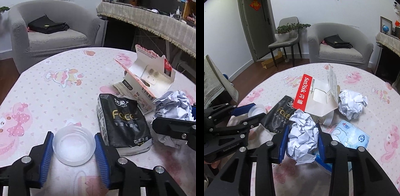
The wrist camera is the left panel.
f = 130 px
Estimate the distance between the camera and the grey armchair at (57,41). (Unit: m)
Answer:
0.852 m
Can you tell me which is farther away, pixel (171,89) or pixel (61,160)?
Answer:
pixel (171,89)
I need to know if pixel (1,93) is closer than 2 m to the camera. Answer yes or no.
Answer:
yes
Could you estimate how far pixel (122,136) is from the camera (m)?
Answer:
0.119 m
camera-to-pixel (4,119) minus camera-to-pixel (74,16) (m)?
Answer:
-0.888 m
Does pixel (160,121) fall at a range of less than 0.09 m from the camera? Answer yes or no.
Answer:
no
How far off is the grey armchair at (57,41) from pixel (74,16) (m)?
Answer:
0.381 m
